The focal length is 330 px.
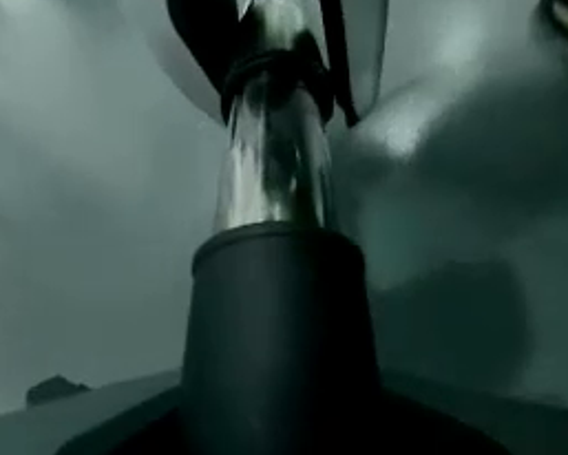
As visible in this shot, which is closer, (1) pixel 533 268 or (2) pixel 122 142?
(1) pixel 533 268

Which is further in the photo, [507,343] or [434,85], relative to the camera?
[434,85]

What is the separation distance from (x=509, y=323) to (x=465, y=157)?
0.129 m

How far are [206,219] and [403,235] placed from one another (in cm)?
15.5

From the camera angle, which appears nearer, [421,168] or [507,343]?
[507,343]

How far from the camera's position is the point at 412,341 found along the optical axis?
0.207 metres

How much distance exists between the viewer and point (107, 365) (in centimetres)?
23.9

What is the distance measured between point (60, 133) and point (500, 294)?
0.476 meters

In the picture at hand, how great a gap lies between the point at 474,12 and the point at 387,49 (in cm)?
11.9

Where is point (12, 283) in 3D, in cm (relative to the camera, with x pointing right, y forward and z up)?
(-28.3, 28.9, -6.4)

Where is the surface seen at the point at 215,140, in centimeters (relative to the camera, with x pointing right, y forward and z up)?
(-6.4, 29.8, 8.1)

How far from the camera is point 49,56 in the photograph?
1.436 feet

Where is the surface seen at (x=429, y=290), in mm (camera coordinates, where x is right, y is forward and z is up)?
(99, 216, -44)

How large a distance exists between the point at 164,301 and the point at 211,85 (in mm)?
176

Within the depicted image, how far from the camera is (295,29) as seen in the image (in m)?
0.135

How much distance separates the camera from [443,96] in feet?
0.874

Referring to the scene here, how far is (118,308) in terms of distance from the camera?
0.841ft

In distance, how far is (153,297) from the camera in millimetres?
255

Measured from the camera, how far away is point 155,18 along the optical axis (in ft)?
0.389

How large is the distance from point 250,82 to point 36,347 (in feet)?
0.996

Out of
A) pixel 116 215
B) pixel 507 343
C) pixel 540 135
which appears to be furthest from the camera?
pixel 116 215

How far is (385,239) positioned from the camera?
23.4cm

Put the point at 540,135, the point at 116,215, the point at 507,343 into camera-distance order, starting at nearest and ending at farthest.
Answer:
the point at 507,343 → the point at 540,135 → the point at 116,215
